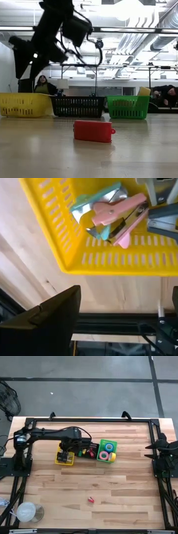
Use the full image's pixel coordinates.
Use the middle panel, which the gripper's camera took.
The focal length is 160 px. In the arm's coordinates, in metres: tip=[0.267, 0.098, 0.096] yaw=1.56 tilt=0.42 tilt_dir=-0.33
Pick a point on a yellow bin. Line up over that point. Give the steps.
Yellow bin: at (102, 259)
Going straight down, the gripper lands at: (134, 227)
Offset right in the image ≈ -0.032 m
Offset up in the image ≈ -0.021 m
Image right, in the arm's axes = (cos(yaw), sin(yaw)) = (cos(1.56), sin(1.56)) = (0.011, 1.000)
Image up, in the arm's axes = (-sin(yaw), cos(yaw)) = (-1.000, 0.011)
Move = offset right × image right + offset up × image up = -0.032 × (0.011, 1.000) + (-0.021) × (-1.000, 0.011) = (0.021, -0.032) m
New position = tip + move = (0.267, 0.098) + (0.021, -0.032) = (0.288, 0.066) m
Distance to move = √(0.021² + (-0.032)²) = 0.038 m
Lined up to begin with (within 0.02 m)? 0.038 ≥ 0.02, so no
